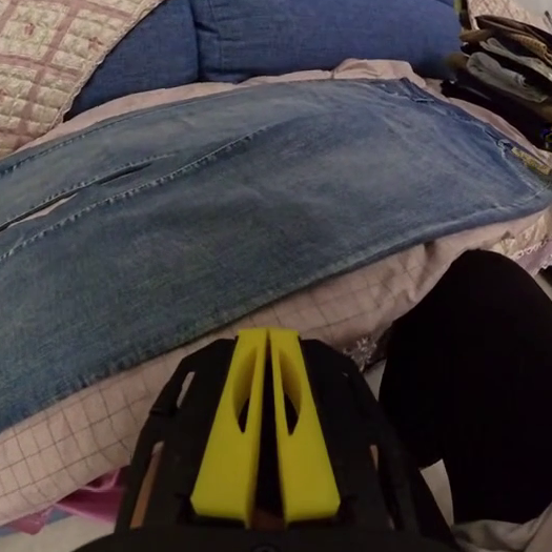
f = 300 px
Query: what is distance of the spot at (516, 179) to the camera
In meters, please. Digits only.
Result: 0.554
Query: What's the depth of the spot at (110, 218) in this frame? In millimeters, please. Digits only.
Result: 384
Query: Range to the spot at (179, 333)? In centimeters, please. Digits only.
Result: 26.8
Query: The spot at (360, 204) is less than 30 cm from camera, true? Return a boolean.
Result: False
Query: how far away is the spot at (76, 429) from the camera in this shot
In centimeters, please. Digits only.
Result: 21.7
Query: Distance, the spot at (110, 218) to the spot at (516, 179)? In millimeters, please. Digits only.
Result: 828
